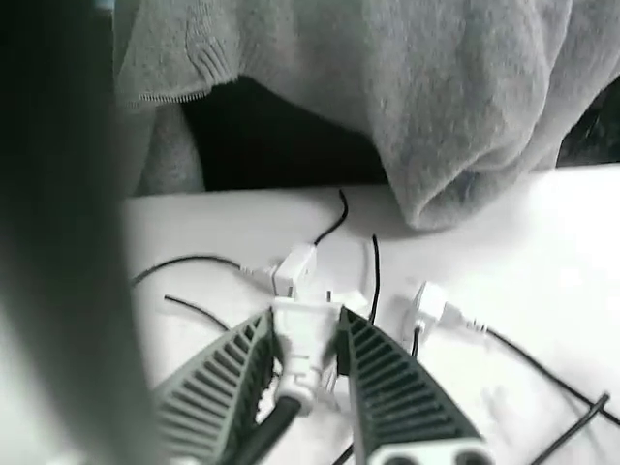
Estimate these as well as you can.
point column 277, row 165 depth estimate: 18.9 inches
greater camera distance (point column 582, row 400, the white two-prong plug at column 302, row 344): point column 582, row 400
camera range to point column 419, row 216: 15.3 inches
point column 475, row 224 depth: 16.0 inches
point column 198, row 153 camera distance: 18.7 inches
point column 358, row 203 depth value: 16.7 inches
